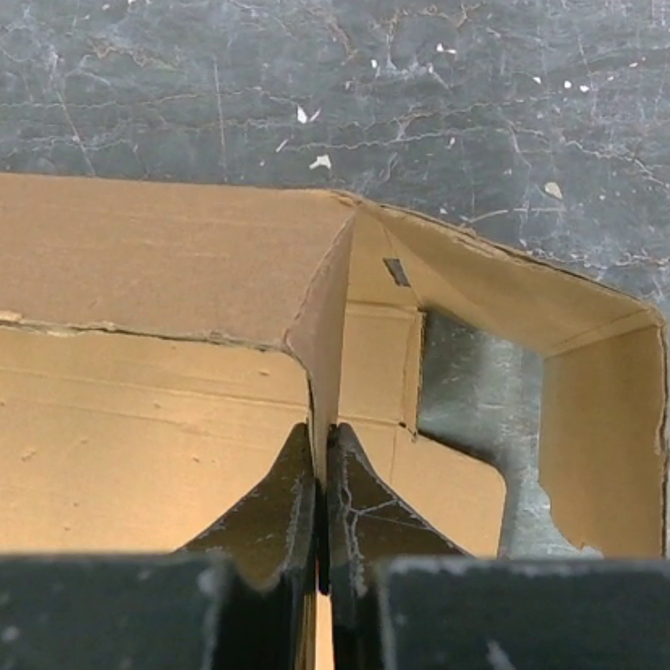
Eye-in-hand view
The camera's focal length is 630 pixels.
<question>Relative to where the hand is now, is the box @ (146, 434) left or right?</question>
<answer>left</answer>
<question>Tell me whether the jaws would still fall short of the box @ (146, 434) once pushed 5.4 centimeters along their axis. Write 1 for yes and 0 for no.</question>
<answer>1</answer>
